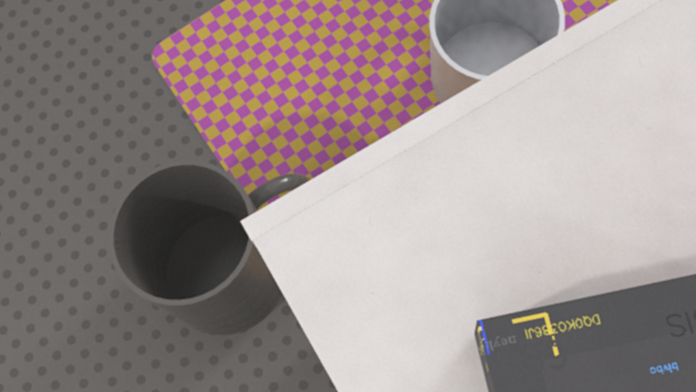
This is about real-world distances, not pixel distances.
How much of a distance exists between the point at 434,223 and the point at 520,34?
0.328m

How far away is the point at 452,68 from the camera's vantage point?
1.785 ft

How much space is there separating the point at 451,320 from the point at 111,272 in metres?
0.349

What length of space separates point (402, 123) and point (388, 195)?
0.286 m

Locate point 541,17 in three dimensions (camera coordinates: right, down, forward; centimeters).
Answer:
(12.6, -11.6, 58.5)

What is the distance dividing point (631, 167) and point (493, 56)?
0.995ft

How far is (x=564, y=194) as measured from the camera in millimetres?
328

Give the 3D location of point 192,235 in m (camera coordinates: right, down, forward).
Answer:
(-0.105, 0.027, 0.602)

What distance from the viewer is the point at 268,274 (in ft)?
1.769

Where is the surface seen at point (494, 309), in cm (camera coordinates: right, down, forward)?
(5.2, 4.0, 31.8)

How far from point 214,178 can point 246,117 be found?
0.112 m

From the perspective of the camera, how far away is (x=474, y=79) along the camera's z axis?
54.0cm

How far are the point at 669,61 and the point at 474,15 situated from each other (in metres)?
0.288

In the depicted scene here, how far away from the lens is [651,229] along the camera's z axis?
321mm

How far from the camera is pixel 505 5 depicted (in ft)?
1.976

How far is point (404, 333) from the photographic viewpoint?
12.54 inches

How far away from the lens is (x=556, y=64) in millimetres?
343

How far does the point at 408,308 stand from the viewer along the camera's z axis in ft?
1.053

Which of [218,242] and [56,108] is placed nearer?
[218,242]
